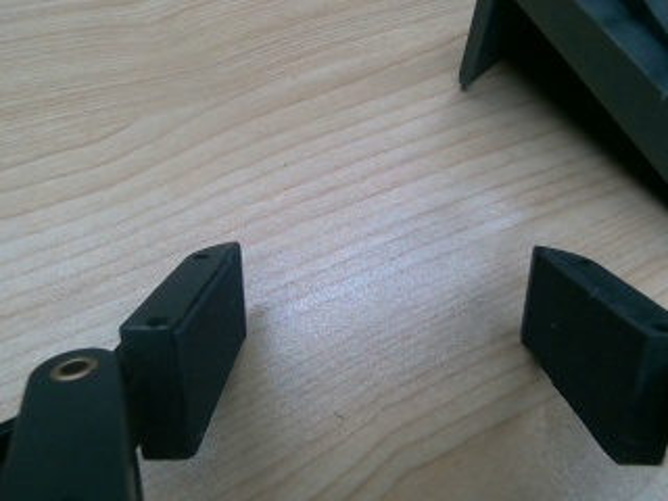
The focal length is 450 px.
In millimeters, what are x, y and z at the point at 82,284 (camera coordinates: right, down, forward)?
(-63, 9, 115)

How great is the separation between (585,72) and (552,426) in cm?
8.9

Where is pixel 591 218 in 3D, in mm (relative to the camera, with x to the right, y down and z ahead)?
(72, -9, 124)

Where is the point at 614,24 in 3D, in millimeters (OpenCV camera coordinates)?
(68, -55, 108)

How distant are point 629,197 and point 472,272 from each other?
0.05 meters

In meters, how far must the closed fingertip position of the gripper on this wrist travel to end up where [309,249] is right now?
0.02

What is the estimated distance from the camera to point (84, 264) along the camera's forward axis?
4.65 inches

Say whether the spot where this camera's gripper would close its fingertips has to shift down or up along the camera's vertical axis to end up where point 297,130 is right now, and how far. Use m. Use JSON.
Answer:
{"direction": "up", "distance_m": 0.045}

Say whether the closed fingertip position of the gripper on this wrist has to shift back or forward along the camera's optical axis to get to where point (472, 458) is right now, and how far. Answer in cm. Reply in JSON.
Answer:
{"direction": "back", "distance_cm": 1.8}

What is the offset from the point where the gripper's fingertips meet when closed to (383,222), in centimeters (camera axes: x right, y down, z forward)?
(0.2, -1.5, 1.0)

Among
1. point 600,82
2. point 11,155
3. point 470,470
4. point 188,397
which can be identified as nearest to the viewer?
point 188,397

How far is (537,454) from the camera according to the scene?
96 mm

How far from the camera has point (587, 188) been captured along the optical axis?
0.13m

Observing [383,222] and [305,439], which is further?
[383,222]

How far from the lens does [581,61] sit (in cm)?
11.5

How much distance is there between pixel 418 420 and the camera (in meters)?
0.10

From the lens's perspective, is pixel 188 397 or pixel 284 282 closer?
pixel 188 397

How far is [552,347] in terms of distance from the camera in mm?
84

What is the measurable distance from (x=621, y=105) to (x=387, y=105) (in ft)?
0.21

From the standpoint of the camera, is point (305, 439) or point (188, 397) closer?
point (188, 397)

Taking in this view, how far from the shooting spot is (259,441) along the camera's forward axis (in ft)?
0.32

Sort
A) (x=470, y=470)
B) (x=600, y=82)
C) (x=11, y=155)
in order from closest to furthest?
(x=470, y=470) < (x=600, y=82) < (x=11, y=155)

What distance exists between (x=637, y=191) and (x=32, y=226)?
0.556 feet

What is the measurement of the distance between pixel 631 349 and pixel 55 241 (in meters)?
0.13

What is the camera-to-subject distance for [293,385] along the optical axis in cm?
10.3

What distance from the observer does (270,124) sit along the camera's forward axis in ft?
0.46

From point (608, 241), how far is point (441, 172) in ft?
0.16
